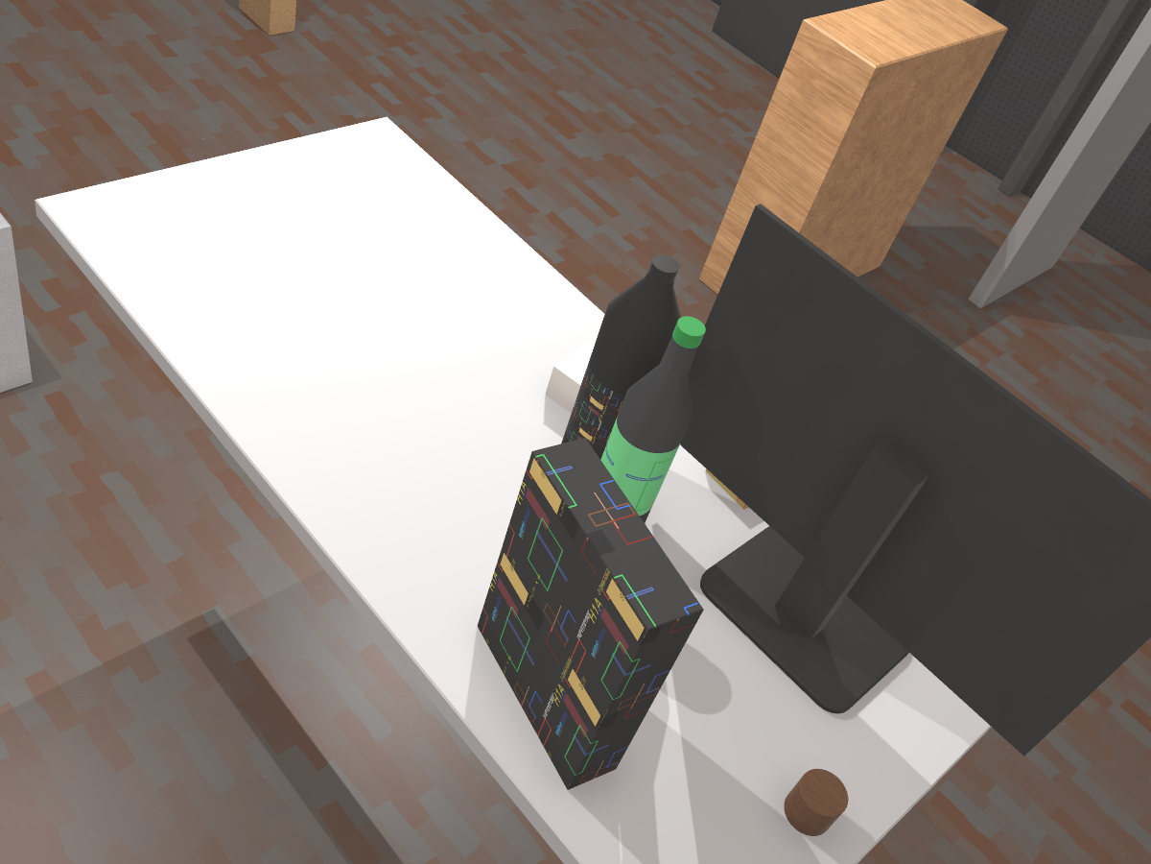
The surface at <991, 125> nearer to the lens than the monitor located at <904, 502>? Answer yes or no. No
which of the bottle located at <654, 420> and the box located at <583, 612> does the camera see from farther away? Between the bottle located at <654, 420> and the box located at <583, 612>, the one lying at greater depth is the bottle.
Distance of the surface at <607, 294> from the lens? The scene depth at the surface at <607, 294> is 2.92 meters.
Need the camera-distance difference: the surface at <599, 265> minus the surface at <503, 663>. How much farther the surface at <599, 265> is than the surface at <503, 663> from the camera: 1.84 meters.
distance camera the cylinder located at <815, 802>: The scene depth at the cylinder located at <815, 802> is 1.10 meters.
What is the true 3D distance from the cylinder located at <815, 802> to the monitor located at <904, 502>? A string stretched from the cylinder located at <815, 802> to the monitor located at <904, 502> would measure 0.30 meters.
